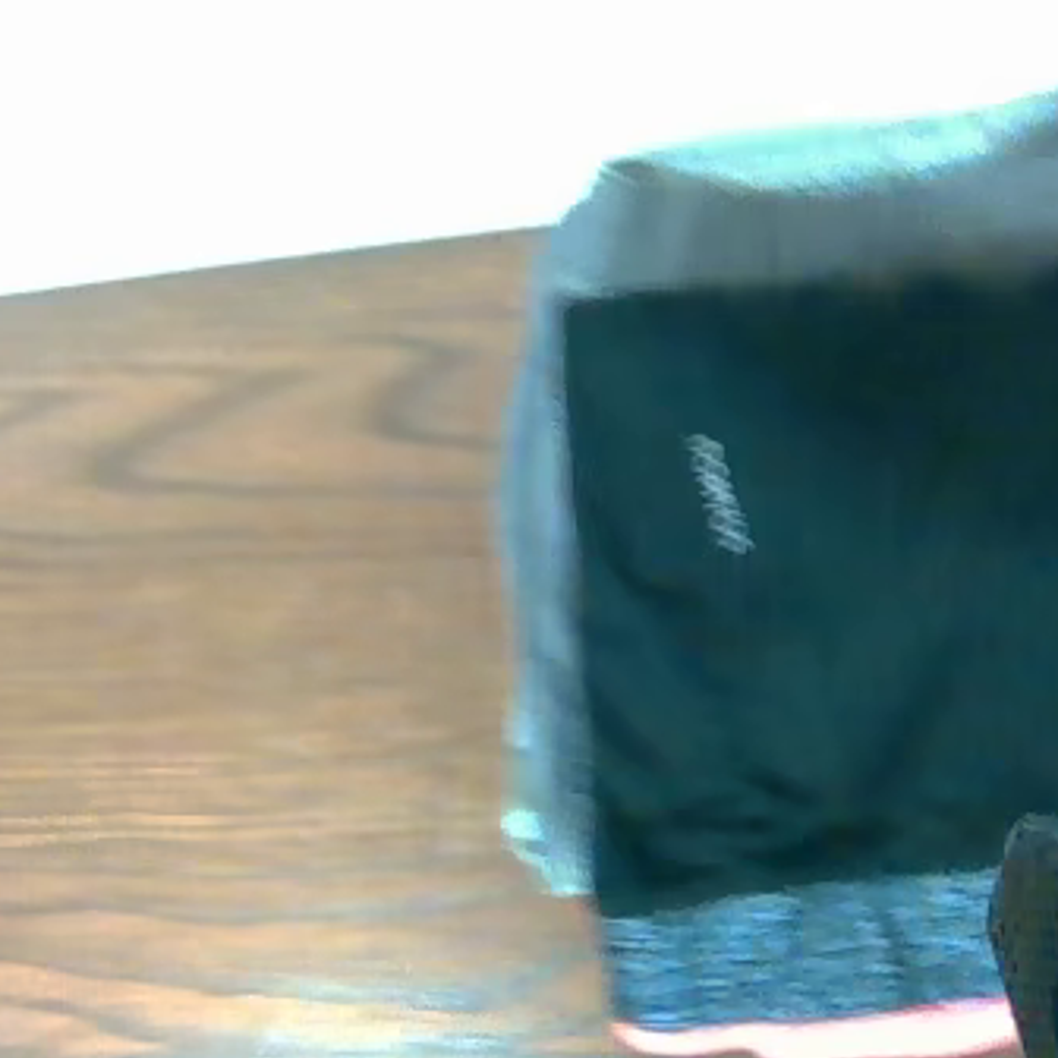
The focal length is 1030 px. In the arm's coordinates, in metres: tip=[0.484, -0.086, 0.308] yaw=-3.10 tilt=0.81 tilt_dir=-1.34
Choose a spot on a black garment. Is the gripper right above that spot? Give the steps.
Black garment: pixel (867, 451)
Going straight down, the gripper lands at: (639, 898)
Gap right in the picture ≈ 0.083 m
Gap up in the picture ≈ 0.141 m
Picture right, in the arm's axes = (cos(yaw), sin(yaw)) = (cos(-3.10), sin(-3.10)) = (-0.999, -0.042)
Picture up, in the arm's axes = (-sin(yaw), cos(yaw)) = (0.042, -0.999)
Move = gap right × picture right + gap up × picture up = 0.083 × (-0.999, -0.042) + 0.141 × (0.042, -0.999) = (-0.077, -0.144) m
Goal = tip + move = (0.484, -0.086) + (-0.077, -0.144) = (0.407, -0.230) m
Distance to move = √((-0.077)² + (-0.144)²) = 0.163 m
Lined up (within 0.02 m)? 0.163 ≥ 0.02, so no
